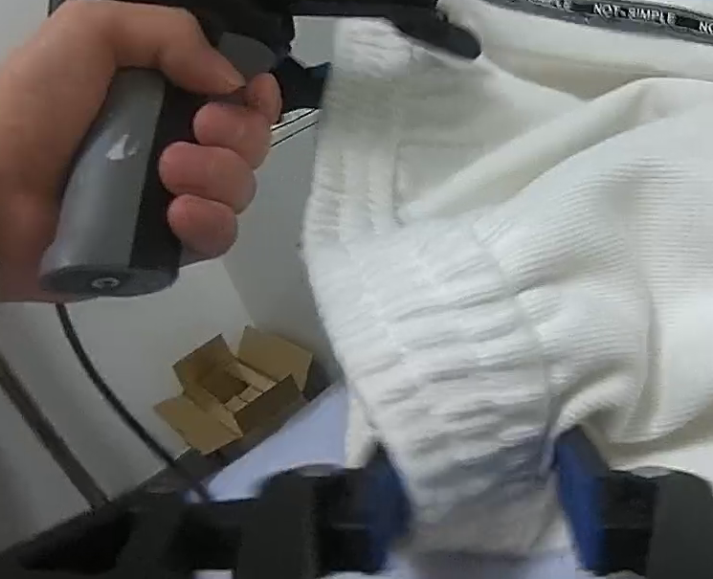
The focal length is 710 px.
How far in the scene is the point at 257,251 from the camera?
1239mm

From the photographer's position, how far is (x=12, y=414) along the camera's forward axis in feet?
4.040

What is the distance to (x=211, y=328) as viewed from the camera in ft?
4.907

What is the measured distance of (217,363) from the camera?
1.512m

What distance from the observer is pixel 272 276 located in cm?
124.1

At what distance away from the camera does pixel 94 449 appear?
1.341 metres

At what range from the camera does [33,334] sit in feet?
4.098

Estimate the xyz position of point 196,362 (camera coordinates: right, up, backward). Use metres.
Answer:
(-0.341, -0.152, -1.481)

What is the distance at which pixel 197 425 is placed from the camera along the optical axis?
1386mm

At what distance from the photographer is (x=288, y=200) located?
1119 mm
